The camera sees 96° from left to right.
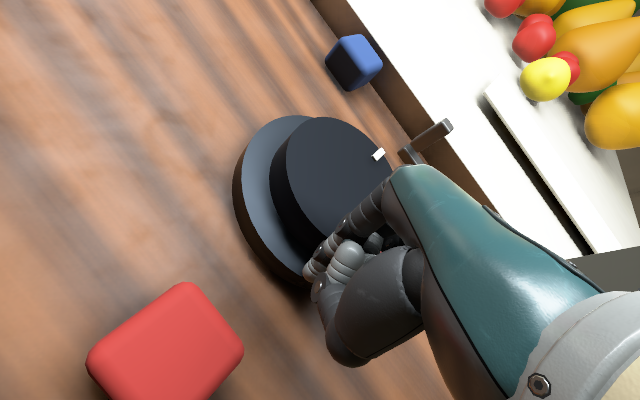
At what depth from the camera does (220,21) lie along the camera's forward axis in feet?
0.883

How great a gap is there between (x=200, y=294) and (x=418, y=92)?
34.0 cm

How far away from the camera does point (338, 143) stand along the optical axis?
225 mm

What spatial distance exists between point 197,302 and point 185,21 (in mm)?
236

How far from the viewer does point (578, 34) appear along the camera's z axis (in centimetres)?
84.1

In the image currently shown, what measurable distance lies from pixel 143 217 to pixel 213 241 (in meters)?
0.043

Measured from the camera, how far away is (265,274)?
20.1 centimetres

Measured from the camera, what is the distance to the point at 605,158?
3.586 ft

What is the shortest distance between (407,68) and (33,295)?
40.3 centimetres

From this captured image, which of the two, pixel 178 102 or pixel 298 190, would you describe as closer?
pixel 298 190

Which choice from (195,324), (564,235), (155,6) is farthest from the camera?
(564,235)

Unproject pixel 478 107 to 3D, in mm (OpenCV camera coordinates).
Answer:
(260, -152, 473)

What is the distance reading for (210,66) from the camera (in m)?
0.243

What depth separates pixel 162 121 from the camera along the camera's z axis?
0.201 meters

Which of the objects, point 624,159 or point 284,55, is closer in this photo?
point 284,55

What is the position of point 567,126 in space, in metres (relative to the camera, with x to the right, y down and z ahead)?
(0.762, -0.226, 0.885)

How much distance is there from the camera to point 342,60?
0.319 m

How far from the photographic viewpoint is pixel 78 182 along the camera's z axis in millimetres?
160

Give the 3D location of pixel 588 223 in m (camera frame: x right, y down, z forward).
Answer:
(0.470, 0.041, 0.503)

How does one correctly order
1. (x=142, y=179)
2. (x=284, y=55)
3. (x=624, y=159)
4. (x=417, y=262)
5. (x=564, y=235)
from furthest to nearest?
(x=624, y=159)
(x=564, y=235)
(x=284, y=55)
(x=142, y=179)
(x=417, y=262)

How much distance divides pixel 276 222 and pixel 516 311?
0.153 m

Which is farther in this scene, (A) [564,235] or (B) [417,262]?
(A) [564,235]

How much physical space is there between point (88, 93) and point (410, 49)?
37.8cm
